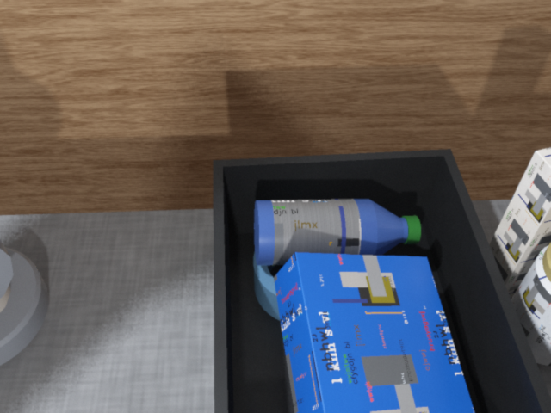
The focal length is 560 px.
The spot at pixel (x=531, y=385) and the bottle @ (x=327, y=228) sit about 22 centimeters from each other.
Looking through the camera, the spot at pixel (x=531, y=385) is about 45 centimeters away.
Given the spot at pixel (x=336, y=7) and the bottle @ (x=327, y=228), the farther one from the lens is the spot at pixel (x=336, y=7).
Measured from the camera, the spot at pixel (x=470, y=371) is 57 centimeters away.
